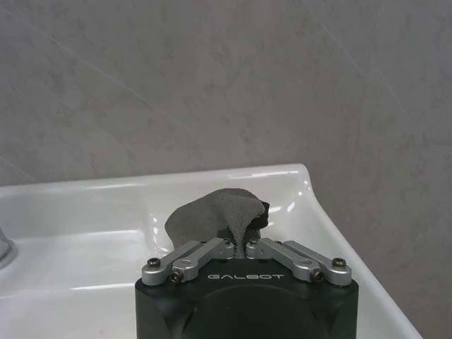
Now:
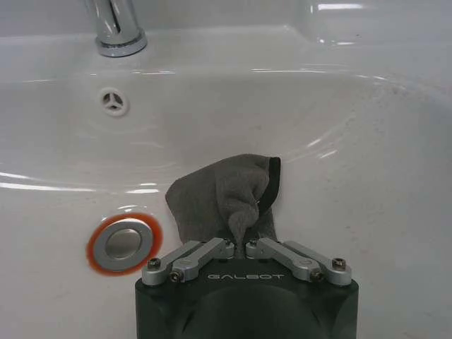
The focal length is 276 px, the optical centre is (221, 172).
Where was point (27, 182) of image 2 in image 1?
out of view
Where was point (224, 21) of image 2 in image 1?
[86, 229]
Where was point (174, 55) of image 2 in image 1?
[30, 270]
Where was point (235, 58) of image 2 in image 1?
[80, 272]
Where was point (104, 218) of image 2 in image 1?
out of view
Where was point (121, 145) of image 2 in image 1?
out of view
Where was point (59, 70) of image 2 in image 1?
out of view
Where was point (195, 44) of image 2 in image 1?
[55, 255]
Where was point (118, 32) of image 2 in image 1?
out of view
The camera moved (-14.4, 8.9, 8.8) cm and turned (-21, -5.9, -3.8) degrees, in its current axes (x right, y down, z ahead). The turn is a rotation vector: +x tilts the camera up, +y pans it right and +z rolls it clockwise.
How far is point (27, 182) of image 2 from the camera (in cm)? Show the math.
Match in image 1: out of view, so can't triangulate
Depth by eye ≈ 29.0 cm
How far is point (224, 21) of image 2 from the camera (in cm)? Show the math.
Match in image 1: (86, 229)
Lens distortion: small
With the camera's turn undone = (86, 229) rotated by (21, 5.9, 3.8) degrees = (120, 119)
Disparity in x = 120 - 224 = -104 px
Pixels from centre = 120 - 221 = -101 px
Depth = (focal length · move right - pixels from centre · move ahead) / disparity = (276 · (-14.4) - (-101) · 8.8) / (-104) = (-3974.4 - (-888.8)) / (-104) = -3085.6 / (-104) = 29.7 cm
